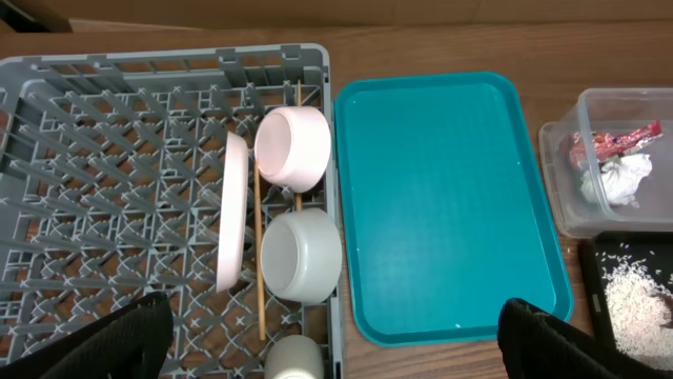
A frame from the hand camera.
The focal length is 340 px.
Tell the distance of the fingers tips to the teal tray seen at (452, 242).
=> 443 millimetres
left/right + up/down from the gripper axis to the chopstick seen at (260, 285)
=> left: 99 millimetres / down: 231 millimetres
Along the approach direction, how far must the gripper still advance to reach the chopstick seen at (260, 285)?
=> 269 millimetres
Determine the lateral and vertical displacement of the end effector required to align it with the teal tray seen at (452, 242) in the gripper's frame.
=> right: 169 millimetres / down: 218 millimetres
